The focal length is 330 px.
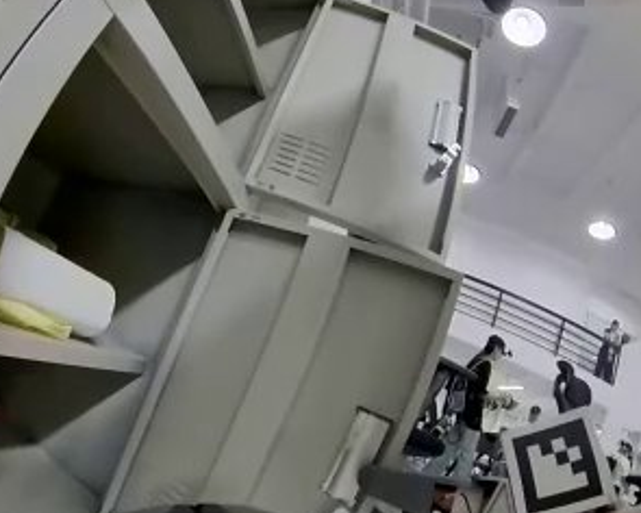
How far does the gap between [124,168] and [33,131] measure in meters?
0.27

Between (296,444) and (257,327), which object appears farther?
(257,327)

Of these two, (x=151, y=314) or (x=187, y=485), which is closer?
(x=187, y=485)

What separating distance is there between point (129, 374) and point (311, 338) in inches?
9.53

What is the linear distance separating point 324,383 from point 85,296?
0.25m

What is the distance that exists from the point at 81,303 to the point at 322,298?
0.24 m

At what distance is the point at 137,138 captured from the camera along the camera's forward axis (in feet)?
0.95

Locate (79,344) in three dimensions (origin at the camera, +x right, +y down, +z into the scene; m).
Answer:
(-0.225, 0.077, 0.246)

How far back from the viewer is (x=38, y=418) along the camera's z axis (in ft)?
1.03

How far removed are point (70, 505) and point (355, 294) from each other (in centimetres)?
42.9

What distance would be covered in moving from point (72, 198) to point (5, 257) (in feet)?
1.00

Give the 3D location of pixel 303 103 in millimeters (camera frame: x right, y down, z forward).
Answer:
(-15, -214, 470)

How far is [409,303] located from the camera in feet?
1.14

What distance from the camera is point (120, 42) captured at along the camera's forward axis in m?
0.17

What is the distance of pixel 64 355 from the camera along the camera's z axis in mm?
216

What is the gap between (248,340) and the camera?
1.135 feet

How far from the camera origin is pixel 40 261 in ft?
0.69

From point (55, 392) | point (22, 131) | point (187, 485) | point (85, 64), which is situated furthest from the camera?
point (55, 392)

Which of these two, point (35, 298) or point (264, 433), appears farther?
point (264, 433)

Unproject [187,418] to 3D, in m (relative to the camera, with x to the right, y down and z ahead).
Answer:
(-0.138, 0.178, 0.310)

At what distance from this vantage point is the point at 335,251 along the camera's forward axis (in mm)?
371

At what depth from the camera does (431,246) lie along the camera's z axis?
0.43 meters

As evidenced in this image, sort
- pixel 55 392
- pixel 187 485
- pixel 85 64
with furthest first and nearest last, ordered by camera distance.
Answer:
pixel 55 392 > pixel 187 485 > pixel 85 64
